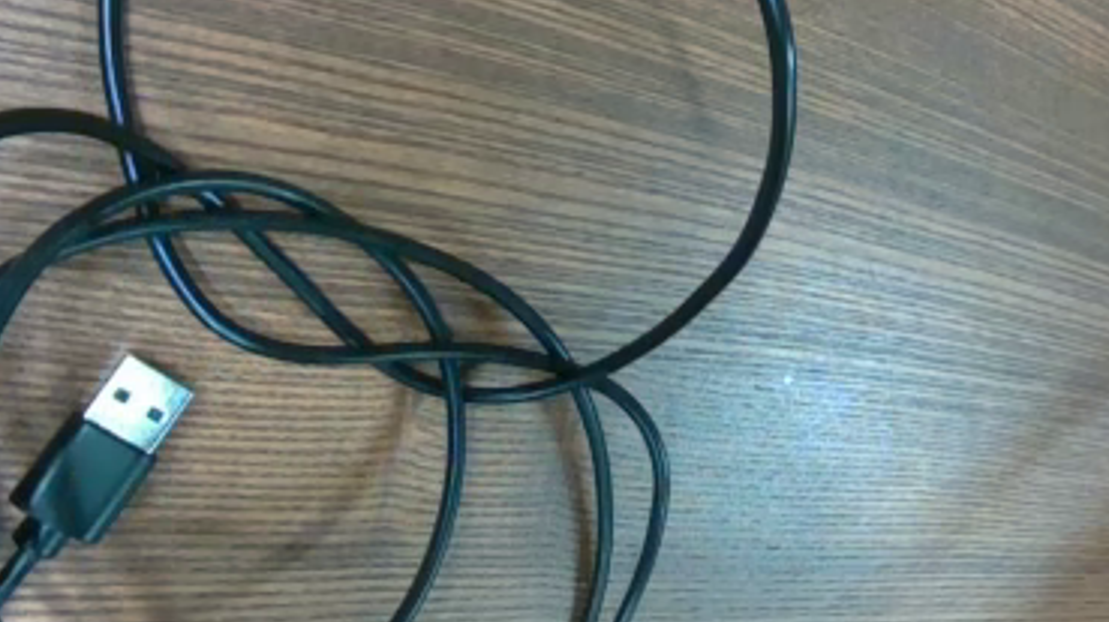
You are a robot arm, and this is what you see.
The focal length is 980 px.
Input: Measure longest side of the USB plug at pixel (73,494). No need to be exact.
Output: Around 0.03 metres long.
Input: Please report the distance between the lens and the USB plug at pixel (73,494). No need to be exact.
Output: 0.16 metres, roughly.
Input: More than 0.03 metres wide: is that true of the USB plug at pixel (73,494)? Yes or no?
Output: No.
